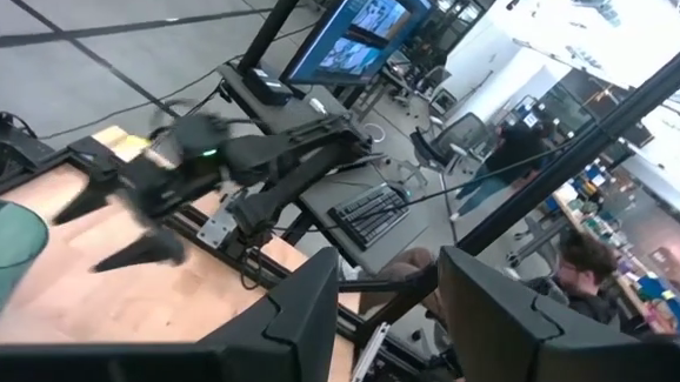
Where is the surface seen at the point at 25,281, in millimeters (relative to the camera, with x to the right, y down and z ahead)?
(-461, 133, 569)

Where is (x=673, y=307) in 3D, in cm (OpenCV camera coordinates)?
(284.9, 99.4, 307.4)

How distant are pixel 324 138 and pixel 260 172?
13.9 cm

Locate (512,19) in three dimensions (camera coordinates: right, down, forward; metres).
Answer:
(2.151, -2.141, 4.670)

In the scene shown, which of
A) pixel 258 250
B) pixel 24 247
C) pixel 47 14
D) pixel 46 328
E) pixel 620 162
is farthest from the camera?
pixel 620 162

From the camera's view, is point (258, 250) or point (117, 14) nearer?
point (258, 250)

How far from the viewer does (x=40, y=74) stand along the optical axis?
2122 mm

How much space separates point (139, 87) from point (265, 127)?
1.896 m

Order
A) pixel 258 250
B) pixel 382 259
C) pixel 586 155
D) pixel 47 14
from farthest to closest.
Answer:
1. pixel 47 14
2. pixel 382 259
3. pixel 258 250
4. pixel 586 155

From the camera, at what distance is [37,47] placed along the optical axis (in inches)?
88.39

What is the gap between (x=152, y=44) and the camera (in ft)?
10.047

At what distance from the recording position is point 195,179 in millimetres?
543

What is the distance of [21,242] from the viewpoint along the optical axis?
43.2 centimetres

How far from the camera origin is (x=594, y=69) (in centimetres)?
438.4

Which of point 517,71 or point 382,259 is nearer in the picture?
point 382,259

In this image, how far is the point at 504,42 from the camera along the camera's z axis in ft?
15.658

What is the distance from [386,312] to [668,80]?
2.157 feet

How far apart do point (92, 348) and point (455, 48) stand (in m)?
5.485

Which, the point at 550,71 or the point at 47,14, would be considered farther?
the point at 550,71

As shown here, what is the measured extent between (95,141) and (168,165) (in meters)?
0.443

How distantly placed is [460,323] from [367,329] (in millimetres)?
846

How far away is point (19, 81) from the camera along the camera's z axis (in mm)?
1998

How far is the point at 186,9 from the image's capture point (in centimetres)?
391.0
